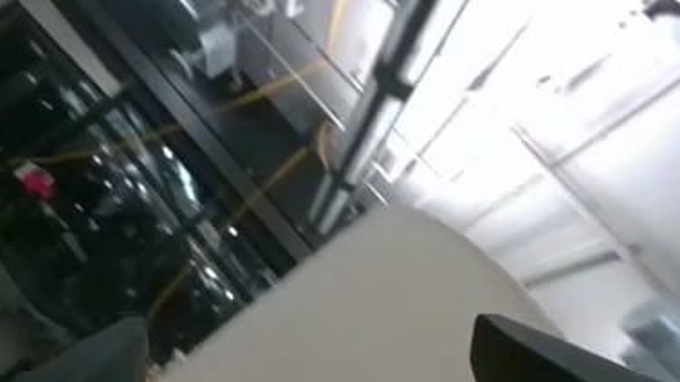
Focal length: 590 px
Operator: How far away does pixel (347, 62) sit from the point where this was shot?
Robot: The depth is 3.85 meters.
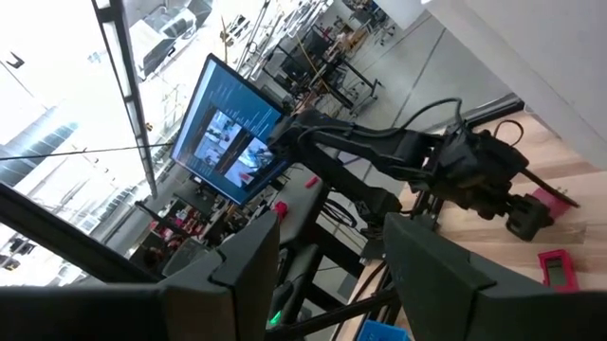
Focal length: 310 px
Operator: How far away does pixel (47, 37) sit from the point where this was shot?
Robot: The depth is 2.61 meters.
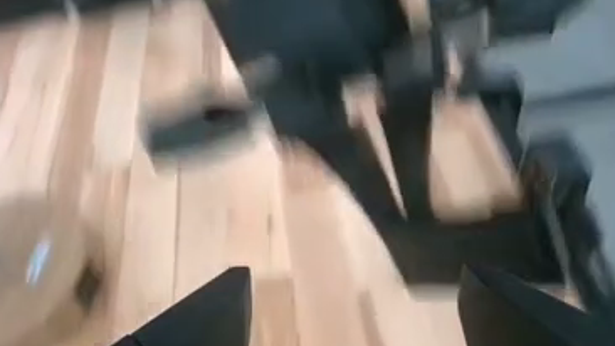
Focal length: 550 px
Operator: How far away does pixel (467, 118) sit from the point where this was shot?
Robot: The depth is 0.49 meters.
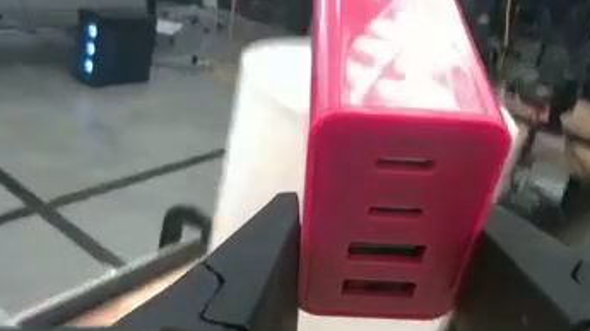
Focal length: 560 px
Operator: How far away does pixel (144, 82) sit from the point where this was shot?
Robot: The depth is 4.16 meters.
